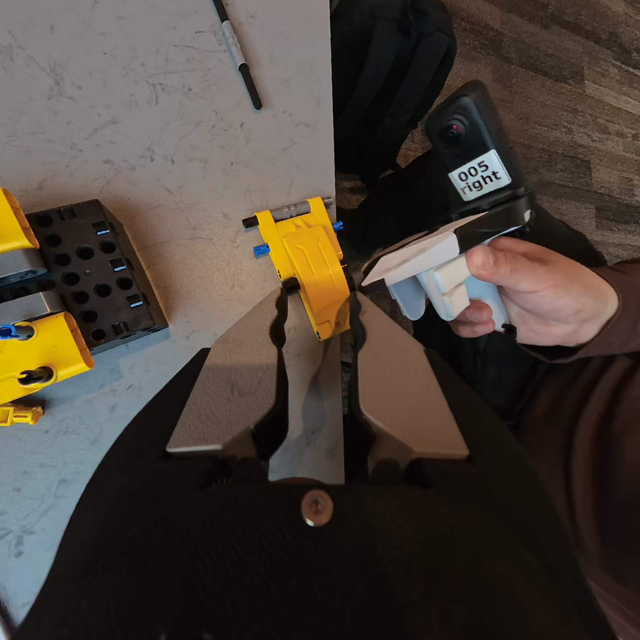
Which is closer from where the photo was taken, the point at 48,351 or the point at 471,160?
the point at 48,351

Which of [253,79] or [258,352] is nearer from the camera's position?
[258,352]

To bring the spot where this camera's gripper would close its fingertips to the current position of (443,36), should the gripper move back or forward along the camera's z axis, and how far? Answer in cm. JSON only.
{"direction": "forward", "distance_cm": 38.1}

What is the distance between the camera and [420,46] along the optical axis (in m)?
0.533

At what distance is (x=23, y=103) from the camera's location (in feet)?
0.408

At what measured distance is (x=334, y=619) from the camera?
3.8cm

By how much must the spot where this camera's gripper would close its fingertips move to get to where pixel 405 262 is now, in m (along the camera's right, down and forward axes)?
(0.051, -0.019, 0.006)

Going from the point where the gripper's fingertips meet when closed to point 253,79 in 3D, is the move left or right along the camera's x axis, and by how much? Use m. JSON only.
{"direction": "left", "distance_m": 0.039}

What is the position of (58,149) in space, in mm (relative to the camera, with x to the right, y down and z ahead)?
(-124, -81, 127)

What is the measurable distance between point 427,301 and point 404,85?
21.00 inches

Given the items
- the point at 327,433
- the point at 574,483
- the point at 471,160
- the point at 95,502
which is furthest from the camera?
the point at 574,483

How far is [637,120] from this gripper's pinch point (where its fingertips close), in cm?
247.9

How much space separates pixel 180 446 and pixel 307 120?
186mm

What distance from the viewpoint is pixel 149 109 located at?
140 millimetres

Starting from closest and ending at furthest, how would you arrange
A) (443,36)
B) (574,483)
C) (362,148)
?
(574,483) < (443,36) < (362,148)

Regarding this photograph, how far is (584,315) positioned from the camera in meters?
0.201

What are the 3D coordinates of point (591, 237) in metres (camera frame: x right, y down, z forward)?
(1.321, -0.403, 1.308)

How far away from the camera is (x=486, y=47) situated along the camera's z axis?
116.8cm

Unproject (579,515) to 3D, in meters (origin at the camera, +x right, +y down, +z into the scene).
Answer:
(0.243, 0.183, 0.252)

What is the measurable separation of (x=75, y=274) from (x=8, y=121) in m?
0.086

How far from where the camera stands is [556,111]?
128.6 centimetres

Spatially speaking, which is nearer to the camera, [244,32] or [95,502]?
[95,502]

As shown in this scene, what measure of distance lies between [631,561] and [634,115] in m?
2.367

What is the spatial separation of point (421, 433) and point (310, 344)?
0.317 feet

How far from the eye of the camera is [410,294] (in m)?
0.205

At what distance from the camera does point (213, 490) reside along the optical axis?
52mm

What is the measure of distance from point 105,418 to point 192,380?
81 mm
